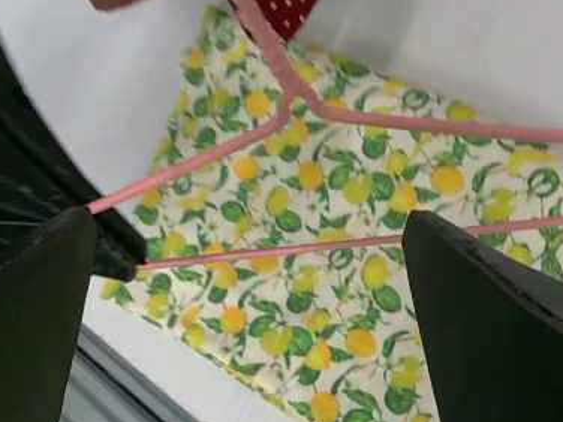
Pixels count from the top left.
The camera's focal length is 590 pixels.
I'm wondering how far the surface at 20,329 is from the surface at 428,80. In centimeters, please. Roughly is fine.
41cm

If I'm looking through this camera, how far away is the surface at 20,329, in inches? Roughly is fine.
4in

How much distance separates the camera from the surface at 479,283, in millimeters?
112mm

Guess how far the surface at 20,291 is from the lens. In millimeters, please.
94mm

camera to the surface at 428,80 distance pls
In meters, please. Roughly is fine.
0.46m

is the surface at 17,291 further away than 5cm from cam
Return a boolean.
True

